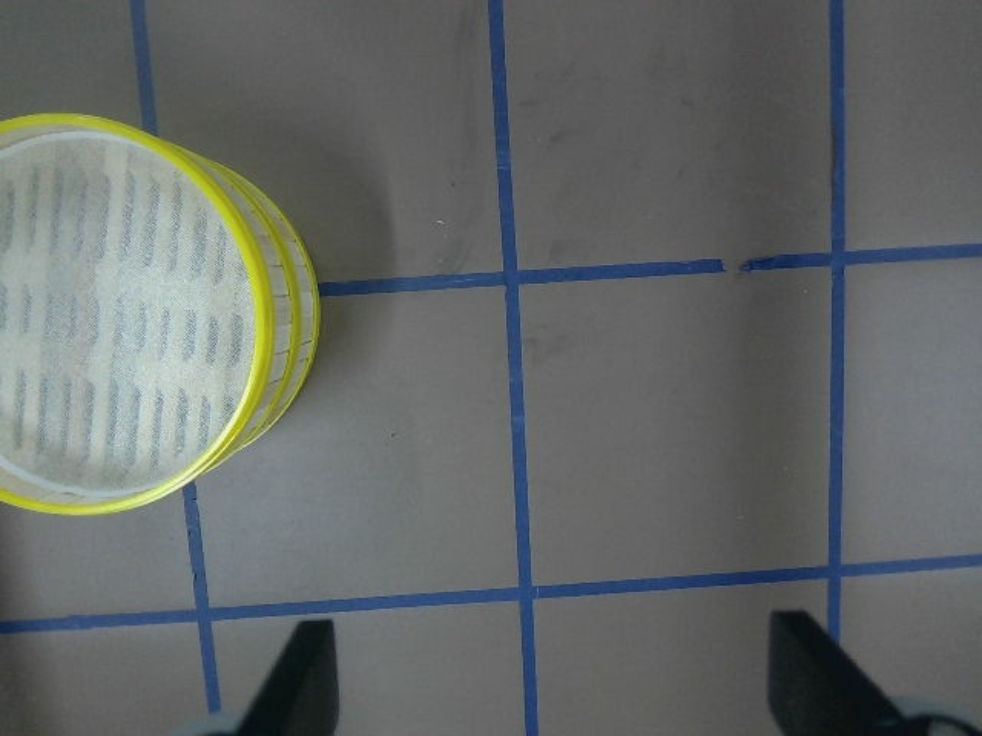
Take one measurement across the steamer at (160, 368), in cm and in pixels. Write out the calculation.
Real size ≈ 19.6 cm
Opposite edges: (160, 138), (160, 499)
Apparent size = 499 - 138 = 361 px
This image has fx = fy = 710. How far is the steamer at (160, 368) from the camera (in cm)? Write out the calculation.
Depth = focal length × real size / apparent size = 710 × 19.6 / 361 = 38.5 cm
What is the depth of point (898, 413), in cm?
52.7
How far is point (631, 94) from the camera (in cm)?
49.1
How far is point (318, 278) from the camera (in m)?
0.502
